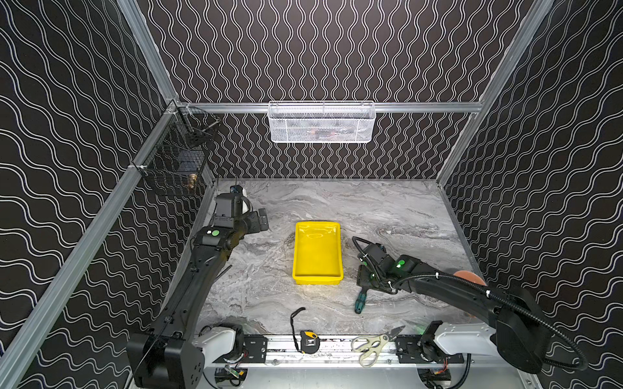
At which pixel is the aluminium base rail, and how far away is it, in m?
(375, 349), 0.755 m
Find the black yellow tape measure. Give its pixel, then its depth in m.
(310, 341), 0.748 m
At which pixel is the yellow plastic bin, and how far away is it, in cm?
(318, 256), 97.1 cm
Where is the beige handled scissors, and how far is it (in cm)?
(369, 347), 76.3 cm
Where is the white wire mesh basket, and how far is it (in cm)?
(311, 117), 60.6 cm
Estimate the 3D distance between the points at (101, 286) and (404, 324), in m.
0.894
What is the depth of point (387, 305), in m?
0.850
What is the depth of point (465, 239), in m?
1.070
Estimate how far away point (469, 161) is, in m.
1.052
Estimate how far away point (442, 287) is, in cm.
51.9
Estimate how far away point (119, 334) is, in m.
0.684
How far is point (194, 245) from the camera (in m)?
0.519
